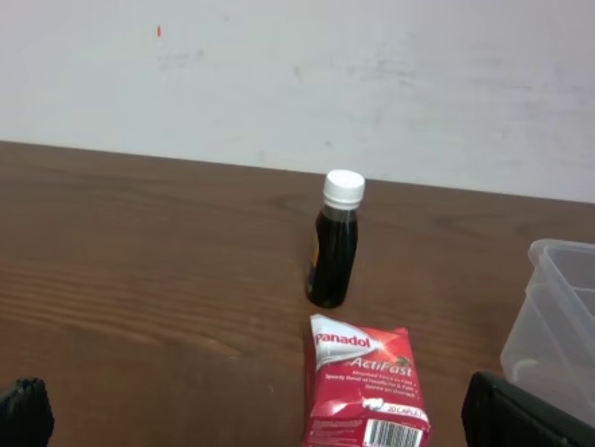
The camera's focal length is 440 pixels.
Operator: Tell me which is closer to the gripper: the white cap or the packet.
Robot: packet
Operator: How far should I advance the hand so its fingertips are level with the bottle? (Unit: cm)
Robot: 23.3
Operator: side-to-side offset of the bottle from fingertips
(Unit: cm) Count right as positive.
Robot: 6.7
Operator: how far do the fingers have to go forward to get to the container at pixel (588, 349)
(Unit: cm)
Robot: 10.5
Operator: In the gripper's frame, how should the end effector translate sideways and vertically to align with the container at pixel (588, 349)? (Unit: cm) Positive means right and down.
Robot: 17.5, 7.4
